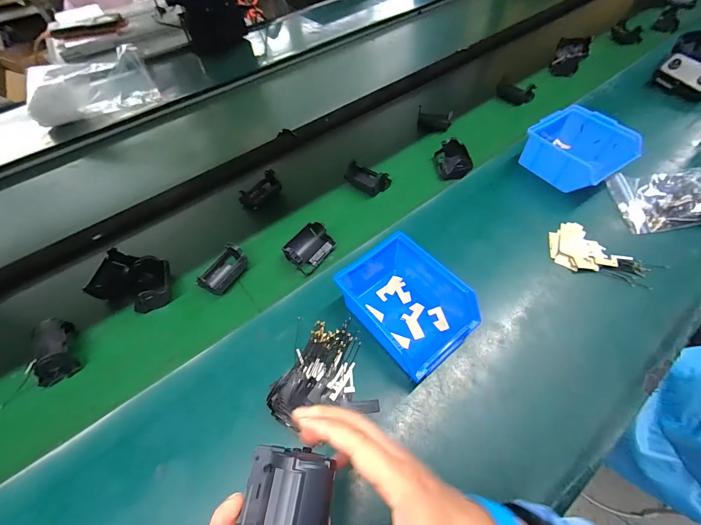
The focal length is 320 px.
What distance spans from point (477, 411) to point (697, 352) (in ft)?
1.659

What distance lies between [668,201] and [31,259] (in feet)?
3.228

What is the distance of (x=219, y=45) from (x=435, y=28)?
90.2 cm

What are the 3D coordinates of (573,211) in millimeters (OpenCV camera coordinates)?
(346, -78, 493)

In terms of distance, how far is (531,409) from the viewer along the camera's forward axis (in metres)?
0.340

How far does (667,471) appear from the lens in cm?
54.8

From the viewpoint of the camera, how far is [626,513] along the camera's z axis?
2.843ft

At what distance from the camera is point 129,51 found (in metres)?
0.738

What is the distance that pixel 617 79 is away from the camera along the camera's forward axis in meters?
0.663

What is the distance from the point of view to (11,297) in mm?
483

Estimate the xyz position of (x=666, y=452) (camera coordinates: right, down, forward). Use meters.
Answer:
(0.546, 0.329, 0.551)

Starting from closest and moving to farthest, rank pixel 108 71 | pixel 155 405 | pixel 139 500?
pixel 139 500
pixel 155 405
pixel 108 71

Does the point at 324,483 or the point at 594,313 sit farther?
the point at 594,313

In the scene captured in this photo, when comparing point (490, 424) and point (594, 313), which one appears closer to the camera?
point (490, 424)

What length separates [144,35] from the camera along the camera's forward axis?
40.30 inches

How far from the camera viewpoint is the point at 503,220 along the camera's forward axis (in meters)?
0.498

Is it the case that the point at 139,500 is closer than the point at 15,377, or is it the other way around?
the point at 139,500

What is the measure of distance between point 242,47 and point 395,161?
758 mm

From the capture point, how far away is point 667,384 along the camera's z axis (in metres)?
0.560

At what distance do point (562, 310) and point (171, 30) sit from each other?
4.476 ft

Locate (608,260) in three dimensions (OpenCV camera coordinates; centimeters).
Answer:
(34.9, -0.2, 43.0)

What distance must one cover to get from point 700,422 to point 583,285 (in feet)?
1.162

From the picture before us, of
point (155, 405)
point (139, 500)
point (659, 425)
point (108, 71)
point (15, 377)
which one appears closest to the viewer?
point (139, 500)
